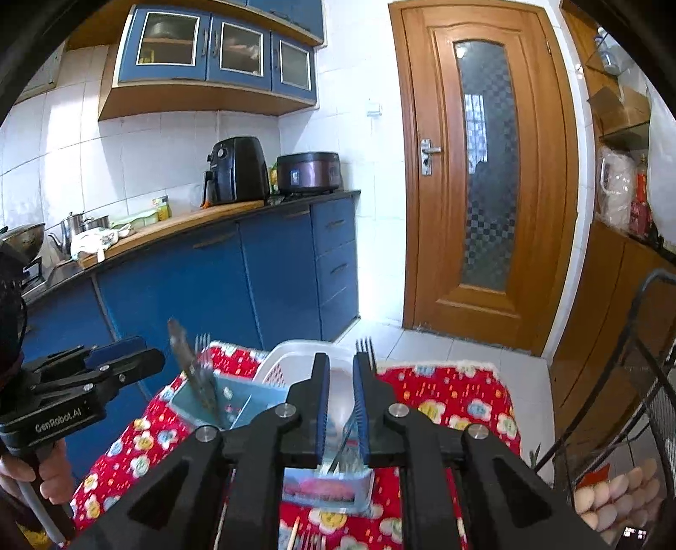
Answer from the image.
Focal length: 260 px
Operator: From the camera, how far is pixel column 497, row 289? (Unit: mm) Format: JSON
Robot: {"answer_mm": 1151}
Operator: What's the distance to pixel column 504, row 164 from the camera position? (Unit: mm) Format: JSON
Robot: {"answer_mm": 943}
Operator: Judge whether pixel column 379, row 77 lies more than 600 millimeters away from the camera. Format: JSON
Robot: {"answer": true}
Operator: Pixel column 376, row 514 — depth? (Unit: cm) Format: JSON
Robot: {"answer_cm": 18.9}
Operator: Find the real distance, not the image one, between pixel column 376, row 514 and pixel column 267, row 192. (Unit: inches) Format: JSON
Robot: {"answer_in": 43.6}
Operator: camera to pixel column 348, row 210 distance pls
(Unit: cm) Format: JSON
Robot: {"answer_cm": 133.7}
